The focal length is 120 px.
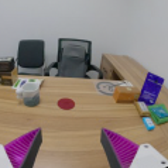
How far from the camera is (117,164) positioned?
8.1 cm

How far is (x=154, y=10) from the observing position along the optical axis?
1077mm

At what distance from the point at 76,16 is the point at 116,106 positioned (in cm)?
152.6

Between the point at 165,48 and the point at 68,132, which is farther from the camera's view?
the point at 165,48

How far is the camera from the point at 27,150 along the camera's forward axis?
0.300ft

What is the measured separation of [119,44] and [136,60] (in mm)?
503

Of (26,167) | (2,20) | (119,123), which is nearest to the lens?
(26,167)

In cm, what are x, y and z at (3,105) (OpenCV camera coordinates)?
(-40.8, 11.0, 52.6)

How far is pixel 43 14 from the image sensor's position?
1.55m

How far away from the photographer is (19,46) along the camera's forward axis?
147.2cm

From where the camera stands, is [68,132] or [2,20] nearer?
[68,132]

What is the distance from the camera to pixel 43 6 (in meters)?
1.48

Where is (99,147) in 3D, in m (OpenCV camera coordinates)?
(0.064, 0.244, 0.430)

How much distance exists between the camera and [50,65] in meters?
1.35

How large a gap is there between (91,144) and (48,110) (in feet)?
0.84

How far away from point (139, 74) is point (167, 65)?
0.33 metres

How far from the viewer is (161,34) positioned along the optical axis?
3.467ft
